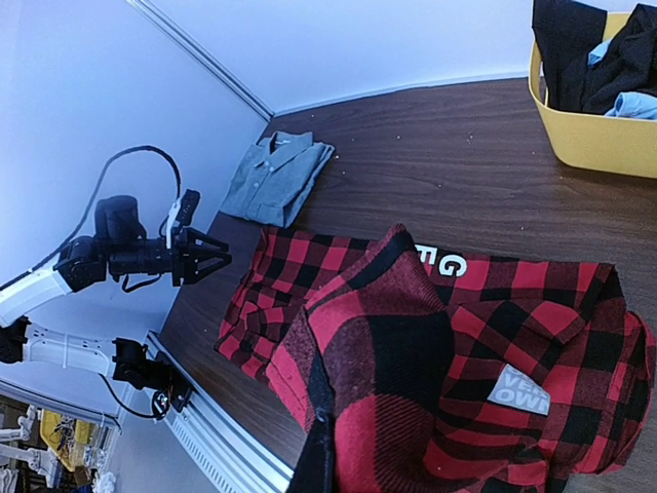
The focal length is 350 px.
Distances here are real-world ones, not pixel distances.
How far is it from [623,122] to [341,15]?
20.89 inches

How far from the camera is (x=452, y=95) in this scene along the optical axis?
1.877 feet

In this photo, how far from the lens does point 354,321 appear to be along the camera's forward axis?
117mm

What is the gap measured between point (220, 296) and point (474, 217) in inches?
20.67

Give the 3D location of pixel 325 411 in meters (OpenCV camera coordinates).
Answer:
(-0.002, 0.047, 0.091)

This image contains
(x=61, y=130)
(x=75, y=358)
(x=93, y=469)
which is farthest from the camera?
(x=93, y=469)

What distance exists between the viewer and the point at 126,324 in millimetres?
795

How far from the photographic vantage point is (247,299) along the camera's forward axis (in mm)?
627

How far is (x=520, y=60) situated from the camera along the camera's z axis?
48.4 cm

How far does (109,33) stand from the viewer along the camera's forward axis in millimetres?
642

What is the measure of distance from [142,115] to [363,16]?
588 mm

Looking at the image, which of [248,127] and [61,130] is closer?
[61,130]

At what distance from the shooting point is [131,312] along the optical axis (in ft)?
2.634

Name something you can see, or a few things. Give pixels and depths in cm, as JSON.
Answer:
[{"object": "white neck label", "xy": [519, 390], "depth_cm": 29.1}]

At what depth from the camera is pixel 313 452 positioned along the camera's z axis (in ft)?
0.231

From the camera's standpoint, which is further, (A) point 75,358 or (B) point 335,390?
(A) point 75,358

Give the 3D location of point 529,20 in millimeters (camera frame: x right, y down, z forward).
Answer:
(306, -351, 407)

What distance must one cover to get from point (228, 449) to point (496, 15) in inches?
32.82
